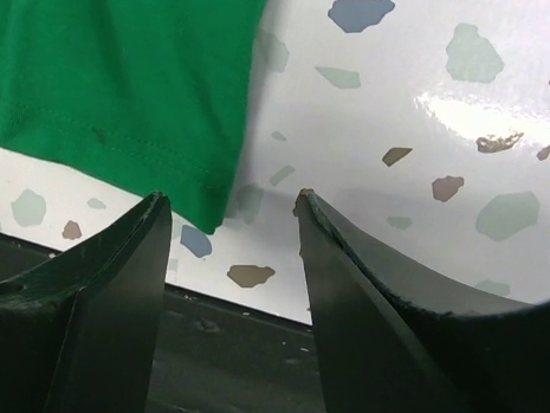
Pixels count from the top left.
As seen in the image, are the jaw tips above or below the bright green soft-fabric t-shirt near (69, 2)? The jaw tips appear below the bright green soft-fabric t-shirt near (69, 2) in the image.
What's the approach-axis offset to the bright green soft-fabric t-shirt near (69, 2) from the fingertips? Estimated 55 mm.
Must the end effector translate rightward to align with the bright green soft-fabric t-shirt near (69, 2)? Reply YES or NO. NO
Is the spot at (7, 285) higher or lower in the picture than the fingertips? In the picture, the spot at (7, 285) appears lower than the fingertips.
